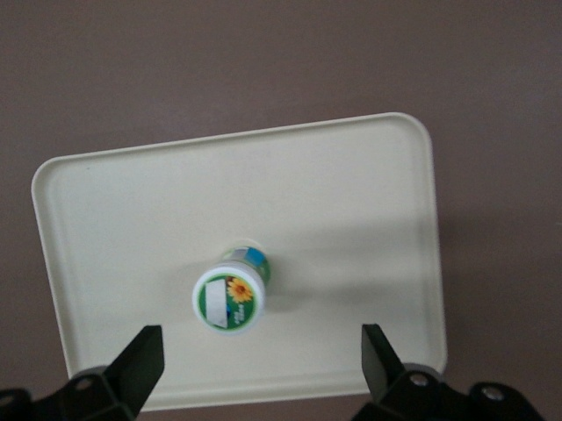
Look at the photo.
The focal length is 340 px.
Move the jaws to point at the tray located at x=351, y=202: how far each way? 7.2 cm to the right, 4.0 cm up.
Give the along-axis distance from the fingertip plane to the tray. About 17.5 cm.
